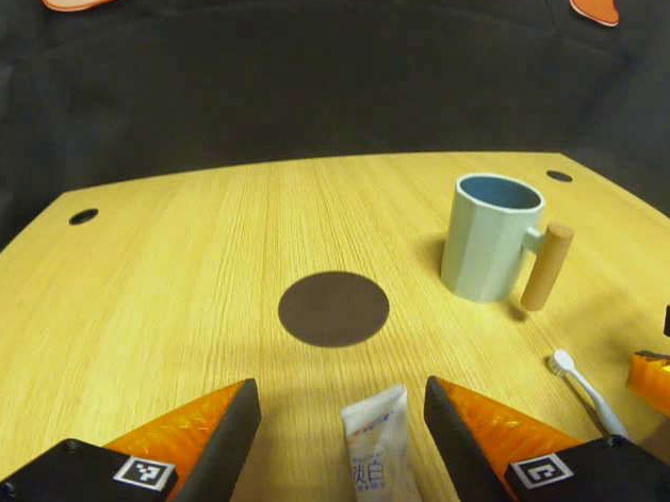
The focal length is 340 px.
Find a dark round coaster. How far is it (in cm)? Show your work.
Location: (336, 305)
Opposite edges: (278, 309), (389, 309)
Size in the image = 389 - 278 = 111 px
True size ≈ 8.8 cm
Distance = focal length * true size / size in the image = 340 * 8.8 / 111 = 27.0 cm
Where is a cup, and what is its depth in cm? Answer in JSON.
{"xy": [483, 227], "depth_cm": 23.8}
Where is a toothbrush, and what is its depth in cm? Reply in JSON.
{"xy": [564, 366], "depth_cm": 19.3}
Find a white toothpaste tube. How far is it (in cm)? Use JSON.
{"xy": [383, 424], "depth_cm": 16.7}
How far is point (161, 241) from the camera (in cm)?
35.0
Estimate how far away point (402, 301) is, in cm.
27.5
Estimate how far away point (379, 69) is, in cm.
49.2
